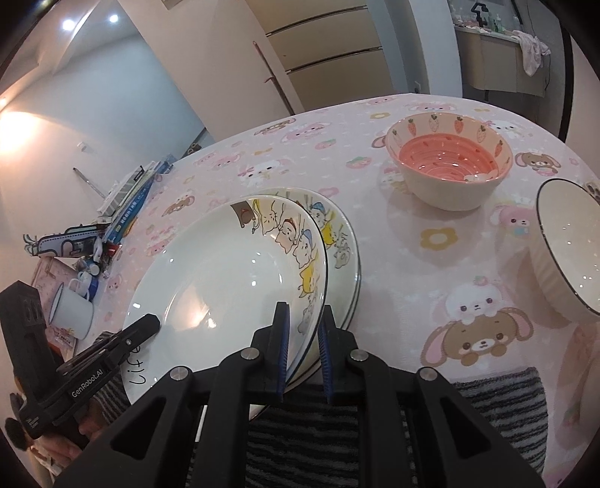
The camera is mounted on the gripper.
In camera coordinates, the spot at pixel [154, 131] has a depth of 235 cm.
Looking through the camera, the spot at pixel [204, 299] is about 19 cm away.
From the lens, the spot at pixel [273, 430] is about 11 cm away.
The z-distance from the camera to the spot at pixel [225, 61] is 120 cm.
